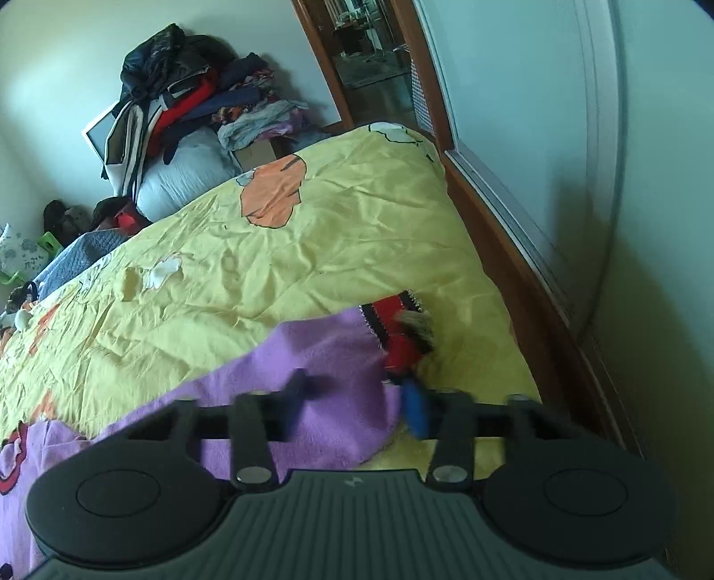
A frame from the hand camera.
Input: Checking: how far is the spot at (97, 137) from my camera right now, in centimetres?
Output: 173.1 centimeters.
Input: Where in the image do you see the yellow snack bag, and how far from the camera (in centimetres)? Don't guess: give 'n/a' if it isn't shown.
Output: n/a
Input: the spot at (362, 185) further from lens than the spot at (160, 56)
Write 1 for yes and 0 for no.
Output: 0
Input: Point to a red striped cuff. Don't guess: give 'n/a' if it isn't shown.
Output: (397, 335)
